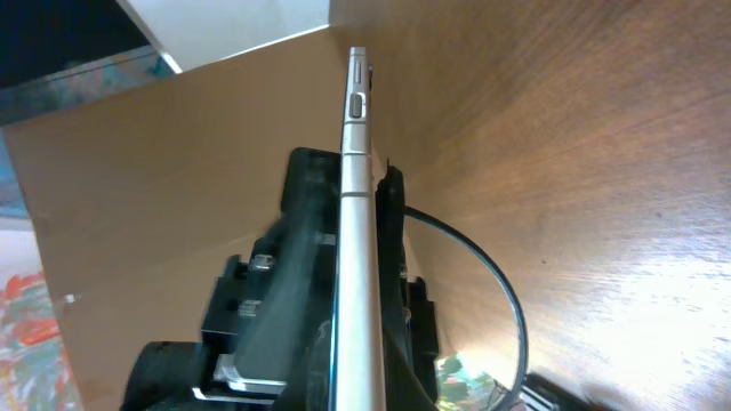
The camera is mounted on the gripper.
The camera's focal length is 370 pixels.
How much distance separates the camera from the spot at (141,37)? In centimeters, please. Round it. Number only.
79
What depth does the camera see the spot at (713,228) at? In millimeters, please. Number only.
203
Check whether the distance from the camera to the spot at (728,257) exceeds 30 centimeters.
no
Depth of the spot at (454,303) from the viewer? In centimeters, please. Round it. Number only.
70
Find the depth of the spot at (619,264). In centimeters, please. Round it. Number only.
28
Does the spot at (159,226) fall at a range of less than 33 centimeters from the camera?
no
